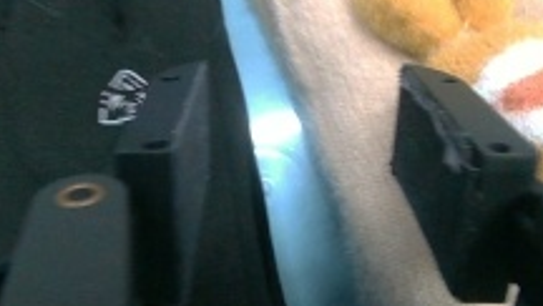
(1) I'm trying to figure out if the black glove located at (11, 36) or pixel (49, 201) is closer to the camera. Which?
Options: pixel (49, 201) | the black glove located at (11, 36)
Solution: pixel (49, 201)
(2) Which lies at a shorter distance from the camera: pixel (277, 237) or pixel (395, 58)?
Options: pixel (395, 58) | pixel (277, 237)
Solution: pixel (395, 58)
(3) How far is pixel (66, 267) from where the picture was taken?
Options: 3.1 centimetres | 12.4 centimetres | 6.2 centimetres | 1.6 centimetres
Solution: 6.2 centimetres
(4) So is pixel (519, 114) further from the camera than 4 centimetres, would you say?
Options: Yes | No
Solution: Yes
(5) camera to pixel (36, 189) distance pls
Options: 20.7 centimetres | 3.6 centimetres | 6.4 centimetres | 11.5 centimetres
Solution: 11.5 centimetres
(6) What is the distance between the camera and pixel (91, 196)?
Options: 13.6 centimetres | 24.8 centimetres | 45.1 centimetres | 7.5 centimetres
Solution: 7.5 centimetres
